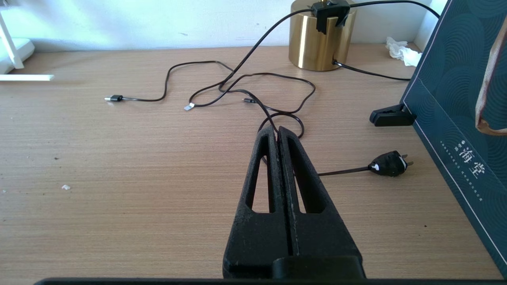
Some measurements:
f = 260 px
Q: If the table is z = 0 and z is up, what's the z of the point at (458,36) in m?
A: 0.136 m.
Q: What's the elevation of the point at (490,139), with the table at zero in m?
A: 0.080 m.
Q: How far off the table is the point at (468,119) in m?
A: 0.076 m.
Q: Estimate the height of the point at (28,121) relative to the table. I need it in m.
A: 0.000 m.
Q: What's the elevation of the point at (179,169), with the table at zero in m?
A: 0.000 m.
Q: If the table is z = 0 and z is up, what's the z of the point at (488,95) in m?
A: 0.116 m.
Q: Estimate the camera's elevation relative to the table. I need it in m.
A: 0.279 m.
